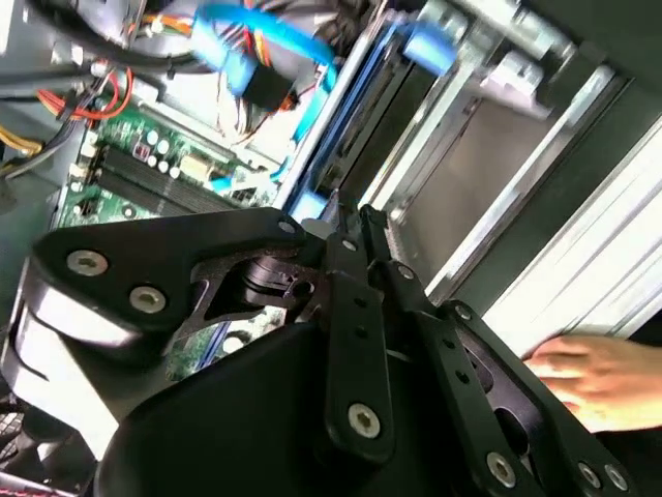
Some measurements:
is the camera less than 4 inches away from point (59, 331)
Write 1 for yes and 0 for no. 1
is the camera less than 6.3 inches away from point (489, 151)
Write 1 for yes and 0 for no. 0
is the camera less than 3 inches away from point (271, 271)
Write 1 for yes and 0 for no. 0
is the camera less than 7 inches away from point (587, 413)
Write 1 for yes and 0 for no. 0
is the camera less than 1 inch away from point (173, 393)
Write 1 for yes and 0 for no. 0
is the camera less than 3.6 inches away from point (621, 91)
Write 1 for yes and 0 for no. 0
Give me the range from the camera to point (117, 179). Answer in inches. 12.4
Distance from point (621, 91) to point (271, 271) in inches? 5.4
